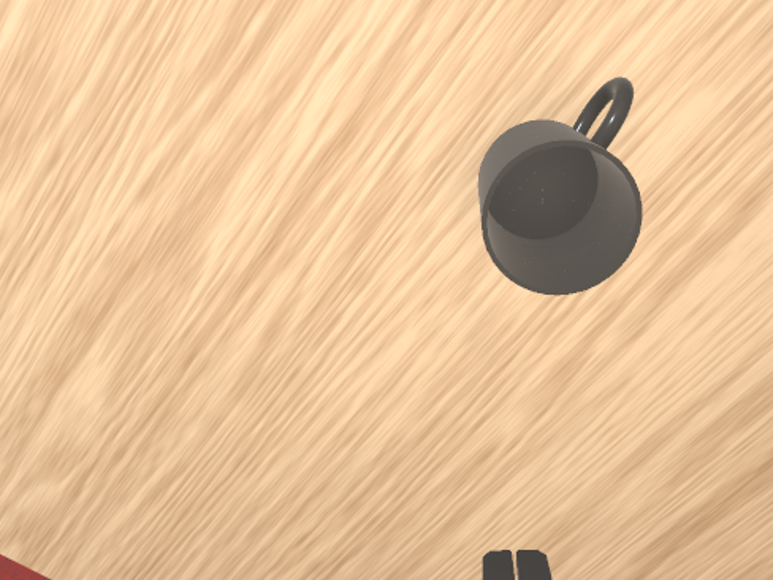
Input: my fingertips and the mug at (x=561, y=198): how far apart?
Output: That's about 300 mm.
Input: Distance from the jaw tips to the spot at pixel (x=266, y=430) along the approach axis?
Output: Still 294 mm.
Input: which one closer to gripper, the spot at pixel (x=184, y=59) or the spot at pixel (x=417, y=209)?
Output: The spot at pixel (x=417, y=209).
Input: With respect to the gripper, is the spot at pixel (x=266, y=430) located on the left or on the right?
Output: The answer is left.
